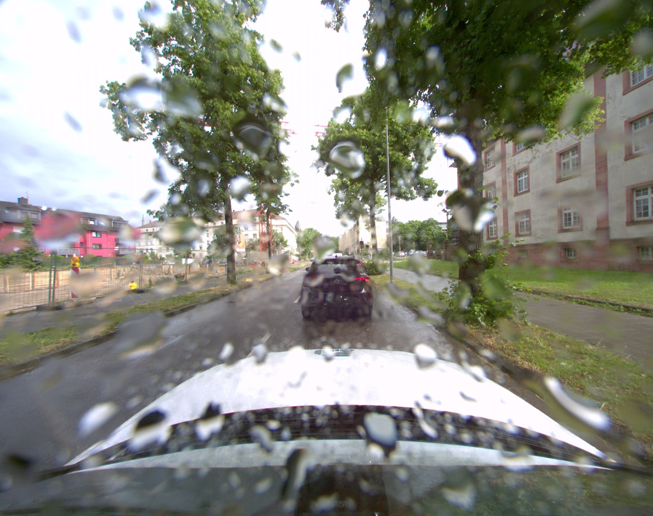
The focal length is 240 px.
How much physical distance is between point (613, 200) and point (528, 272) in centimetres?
685

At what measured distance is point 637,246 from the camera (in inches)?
481

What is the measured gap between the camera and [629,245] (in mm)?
12500

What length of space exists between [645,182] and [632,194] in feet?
2.44

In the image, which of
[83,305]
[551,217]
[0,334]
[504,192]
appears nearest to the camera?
[0,334]

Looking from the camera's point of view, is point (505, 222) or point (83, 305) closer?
point (83, 305)

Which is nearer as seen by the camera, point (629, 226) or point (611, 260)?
point (629, 226)

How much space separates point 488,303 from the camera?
500cm

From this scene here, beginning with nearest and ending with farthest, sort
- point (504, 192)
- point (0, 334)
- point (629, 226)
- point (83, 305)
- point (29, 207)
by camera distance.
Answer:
point (0, 334) < point (83, 305) < point (629, 226) < point (504, 192) < point (29, 207)

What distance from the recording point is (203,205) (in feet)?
37.7

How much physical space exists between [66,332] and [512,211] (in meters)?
26.4

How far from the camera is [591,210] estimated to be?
46.9ft

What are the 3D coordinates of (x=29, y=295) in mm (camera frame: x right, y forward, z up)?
(-34536, 27959, -4436)

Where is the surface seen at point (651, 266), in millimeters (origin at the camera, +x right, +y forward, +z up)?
(15295, 11676, -466)

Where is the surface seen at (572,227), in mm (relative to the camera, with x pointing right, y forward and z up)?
(15435, 15642, 1858)

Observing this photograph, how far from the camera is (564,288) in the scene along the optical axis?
24.3ft

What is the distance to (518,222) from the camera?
20.0m

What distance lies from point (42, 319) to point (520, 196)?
2698 cm

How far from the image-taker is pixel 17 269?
35.2 m

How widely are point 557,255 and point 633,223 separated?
4541 mm

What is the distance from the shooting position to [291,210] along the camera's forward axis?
60.8ft

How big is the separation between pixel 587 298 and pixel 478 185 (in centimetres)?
430

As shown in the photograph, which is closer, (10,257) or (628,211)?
(628,211)
